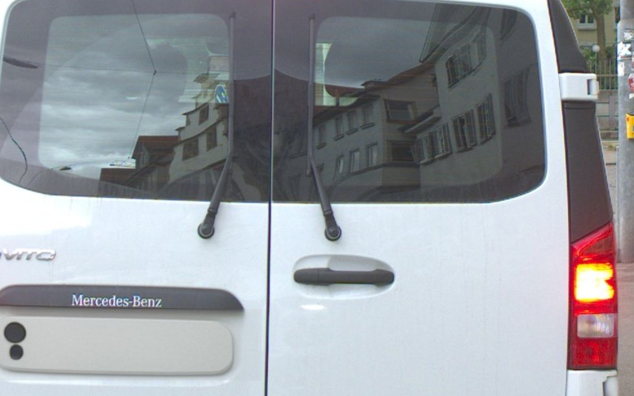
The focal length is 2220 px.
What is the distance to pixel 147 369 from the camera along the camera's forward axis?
5.42 metres

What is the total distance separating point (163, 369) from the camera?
17.8 ft

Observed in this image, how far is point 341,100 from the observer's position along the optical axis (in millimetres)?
5492

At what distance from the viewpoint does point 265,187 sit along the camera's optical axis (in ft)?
17.9

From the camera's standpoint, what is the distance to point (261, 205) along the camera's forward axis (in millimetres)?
5457

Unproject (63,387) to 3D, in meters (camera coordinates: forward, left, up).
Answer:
(5.42, 0.62, -0.46)

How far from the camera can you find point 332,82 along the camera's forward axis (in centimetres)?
549

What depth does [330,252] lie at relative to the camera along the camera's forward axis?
214 inches

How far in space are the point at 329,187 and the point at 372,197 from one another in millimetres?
176

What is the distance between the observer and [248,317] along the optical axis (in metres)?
5.44

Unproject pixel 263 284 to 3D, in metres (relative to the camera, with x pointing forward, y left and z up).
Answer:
(5.42, 0.13, -0.21)

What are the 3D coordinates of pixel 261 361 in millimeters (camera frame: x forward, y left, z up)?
(5469, 137, -398)

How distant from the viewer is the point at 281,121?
541cm

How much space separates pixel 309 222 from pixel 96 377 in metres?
0.64
